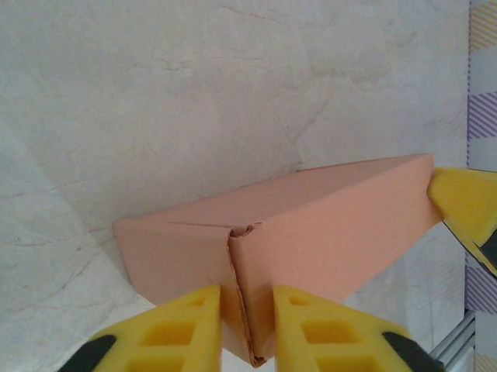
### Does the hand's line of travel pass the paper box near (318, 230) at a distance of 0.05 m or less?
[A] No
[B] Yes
B

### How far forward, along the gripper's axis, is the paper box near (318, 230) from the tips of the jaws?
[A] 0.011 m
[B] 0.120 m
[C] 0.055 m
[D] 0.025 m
D

